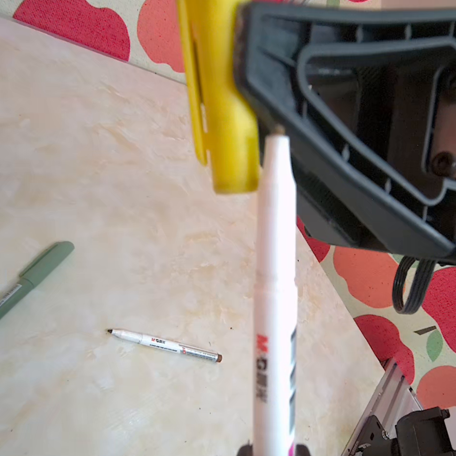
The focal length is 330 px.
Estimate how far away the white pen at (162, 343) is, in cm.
36.4
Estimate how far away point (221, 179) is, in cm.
7.3
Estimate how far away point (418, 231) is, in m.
0.094
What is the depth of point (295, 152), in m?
0.080
